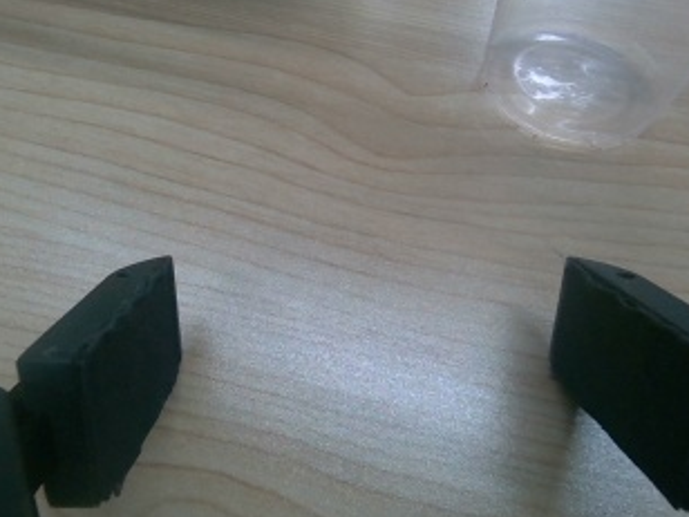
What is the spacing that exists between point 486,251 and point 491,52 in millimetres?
62

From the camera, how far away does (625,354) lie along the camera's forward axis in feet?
0.244

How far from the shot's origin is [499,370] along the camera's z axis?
10.5 cm

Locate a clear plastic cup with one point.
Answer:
(576,83)

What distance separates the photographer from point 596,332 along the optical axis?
8.0cm

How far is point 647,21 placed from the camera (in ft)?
0.354

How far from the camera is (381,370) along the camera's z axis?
0.340ft

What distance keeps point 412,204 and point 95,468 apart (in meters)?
0.089

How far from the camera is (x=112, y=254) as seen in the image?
0.375 feet

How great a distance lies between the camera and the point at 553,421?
0.100 m

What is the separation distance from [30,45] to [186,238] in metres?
0.092

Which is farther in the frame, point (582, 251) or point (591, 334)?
point (582, 251)

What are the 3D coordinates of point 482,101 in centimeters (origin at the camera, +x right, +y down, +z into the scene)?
(3.9, -4.5, 14.1)

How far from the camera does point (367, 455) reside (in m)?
0.096

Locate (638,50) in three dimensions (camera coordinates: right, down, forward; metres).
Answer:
(0.068, -0.048, 0.115)

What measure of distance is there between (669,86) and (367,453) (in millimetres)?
111

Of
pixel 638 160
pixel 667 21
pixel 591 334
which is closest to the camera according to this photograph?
pixel 591 334

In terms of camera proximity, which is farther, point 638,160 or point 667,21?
point 638,160
